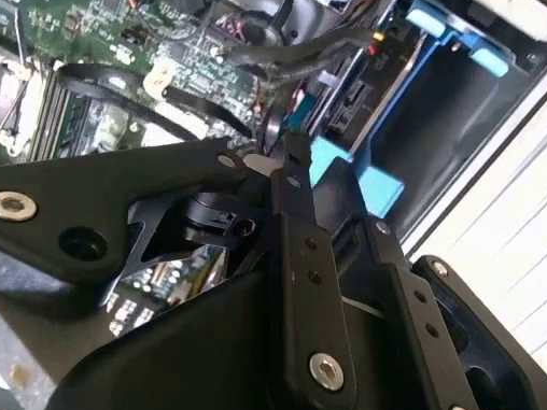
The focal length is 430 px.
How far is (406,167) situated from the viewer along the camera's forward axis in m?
0.261

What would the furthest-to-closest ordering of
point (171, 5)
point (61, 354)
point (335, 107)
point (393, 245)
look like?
point (171, 5) > point (335, 107) > point (393, 245) > point (61, 354)

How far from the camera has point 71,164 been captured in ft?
0.272

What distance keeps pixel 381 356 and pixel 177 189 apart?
5.3 cm

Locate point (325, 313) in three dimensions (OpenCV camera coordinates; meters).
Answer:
(0.009, 0.019, 0.075)

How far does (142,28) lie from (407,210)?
241mm

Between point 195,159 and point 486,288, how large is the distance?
40.0 cm

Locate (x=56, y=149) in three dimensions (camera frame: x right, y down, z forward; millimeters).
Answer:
(-177, -46, 355)

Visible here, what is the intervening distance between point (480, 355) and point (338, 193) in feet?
0.202

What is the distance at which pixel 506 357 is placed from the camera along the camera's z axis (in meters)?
0.088

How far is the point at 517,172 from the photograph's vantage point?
1.158 ft

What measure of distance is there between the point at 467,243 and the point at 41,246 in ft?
1.300

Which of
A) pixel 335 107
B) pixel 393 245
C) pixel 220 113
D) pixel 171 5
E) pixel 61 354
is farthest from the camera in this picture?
pixel 171 5

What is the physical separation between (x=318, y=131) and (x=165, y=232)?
12.2cm

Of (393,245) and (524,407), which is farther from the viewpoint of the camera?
(393,245)

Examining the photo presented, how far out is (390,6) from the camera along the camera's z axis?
0.555 feet

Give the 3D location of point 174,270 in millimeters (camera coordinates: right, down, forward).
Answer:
(-96, 64, 428)

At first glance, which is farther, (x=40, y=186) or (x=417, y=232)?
(x=417, y=232)

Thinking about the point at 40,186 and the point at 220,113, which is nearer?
the point at 40,186

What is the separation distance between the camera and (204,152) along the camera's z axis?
108 millimetres

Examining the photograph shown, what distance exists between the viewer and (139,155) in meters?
0.095

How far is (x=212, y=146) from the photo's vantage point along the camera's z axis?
112mm

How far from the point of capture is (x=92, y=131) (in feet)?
1.225
